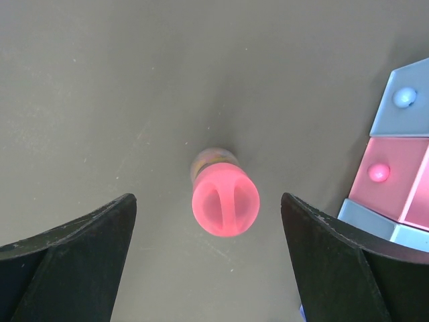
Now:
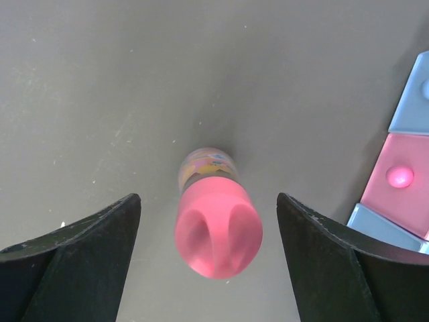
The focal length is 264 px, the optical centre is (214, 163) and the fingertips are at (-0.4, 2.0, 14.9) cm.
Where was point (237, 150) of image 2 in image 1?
[240, 149]
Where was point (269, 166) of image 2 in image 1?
[268, 163]
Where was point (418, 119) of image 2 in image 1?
[392, 124]
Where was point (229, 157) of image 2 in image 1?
[233, 155]
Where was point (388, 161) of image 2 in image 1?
[370, 160]
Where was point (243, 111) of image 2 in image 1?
[245, 117]
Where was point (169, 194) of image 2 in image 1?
[181, 189]
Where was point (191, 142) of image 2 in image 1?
[201, 143]
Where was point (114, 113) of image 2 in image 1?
[136, 119]
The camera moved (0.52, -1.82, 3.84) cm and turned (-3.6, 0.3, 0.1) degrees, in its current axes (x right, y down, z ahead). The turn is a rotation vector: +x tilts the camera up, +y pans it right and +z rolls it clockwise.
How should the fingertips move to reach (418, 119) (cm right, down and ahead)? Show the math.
Match in image 1: (392, 124)
Lens distortion: small
Without the rotation = (392, 124) rotated by (3.6, -0.3, -0.1) degrees = (392, 107)
Disparity in x = 392 − 418 = -26 px
Pixels from centre = 392 − 214 = 178 px
Depth = (focal length × move right − pixels from centre × move ahead) ÷ disparity = (264 × 0.52 − 178 × 3.84) ÷ (-26) = (137.28 − 683.52) ÷ (-26) = -546.24 ÷ (-26) = 21.0 cm
Right of the camera ≈ 16.5 cm
Down from the camera ≈ -3.5 cm
Offset = (right, down, depth) − fingertips = (16.5, -3.5, 21.0) − (-0.4, 2.0, 14.9) = (16.9, -5.5, 6.1) cm
If I closed now, would that point be between the fingertips? no
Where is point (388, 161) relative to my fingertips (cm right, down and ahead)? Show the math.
Match in image 1: (370, 160)
Lens distortion: small
Without the rotation = (370, 160) rotated by (3.6, -0.3, -0.1) degrees = (369, 143)
Disparity in x = 369 − 388 = -19 px
Pixels from centre = 369 − 214 = 155 px
Depth = (focal length × move right − pixels from centre × move ahead) ÷ disparity = (264 × 0.52 − 155 × 3.84) ÷ (-19) = (137.28 − 595.2) ÷ (-19) = -457.92 ÷ (-19) = 24.1 cm
Right of the camera ≈ 16.1 cm
Down from the camera ≈ -0.2 cm
Offset = (right, down, depth) − fingertips = (16.1, -0.2, 24.1) − (-0.4, 2.0, 14.9) = (16.5, -2.2, 9.2) cm
If I closed now, would that point be between the fingertips? no
